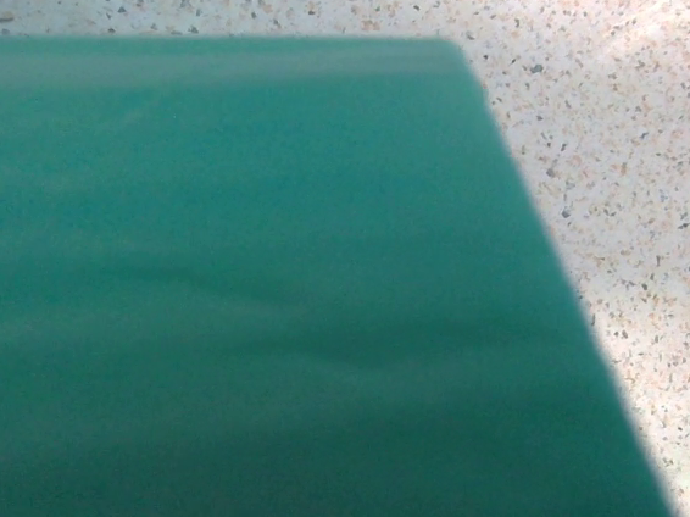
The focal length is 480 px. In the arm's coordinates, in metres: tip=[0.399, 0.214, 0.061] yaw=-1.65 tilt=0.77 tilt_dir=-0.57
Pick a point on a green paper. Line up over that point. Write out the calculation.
Green paper: pixel (274, 296)
Where the gripper would land: (307, 394)
Error right in the picture ≈ -0.009 m
Error up in the picture ≈ 0.027 m
Picture right, in the arm's axes = (cos(yaw), sin(yaw)) = (cos(-1.65), sin(-1.65)) = (-0.079, -0.997)
Picture up, in the arm's axes = (-sin(yaw), cos(yaw)) = (0.997, -0.079)
Move = error right × picture right + error up × picture up = -0.009 × (-0.079, -0.997) + 0.027 × (0.997, -0.079) = (0.028, 0.007) m
Target = tip + move = (0.399, 0.214) + (0.028, 0.007) = (0.427, 0.221) m
Length of the move = √(0.028² + 0.007²) = 0.029 m
Lined up before the move (within 0.02 m)? 0.029 ≥ 0.02, so no
